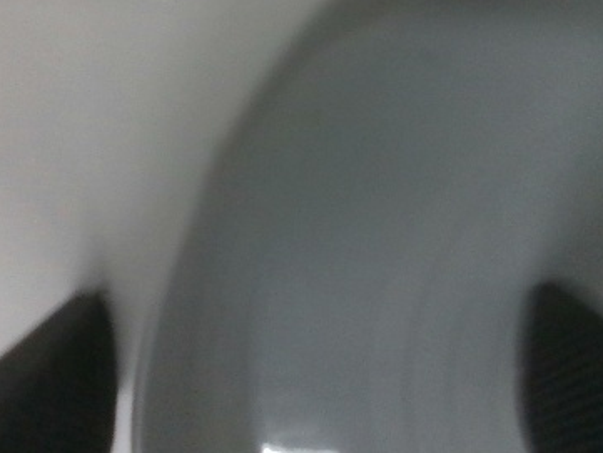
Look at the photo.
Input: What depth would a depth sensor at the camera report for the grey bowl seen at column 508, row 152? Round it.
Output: 12 centimetres from the camera.
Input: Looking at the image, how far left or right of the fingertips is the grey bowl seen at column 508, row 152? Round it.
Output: From here, 3 centimetres to the right.
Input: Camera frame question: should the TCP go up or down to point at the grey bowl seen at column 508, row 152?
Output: Direction: up.
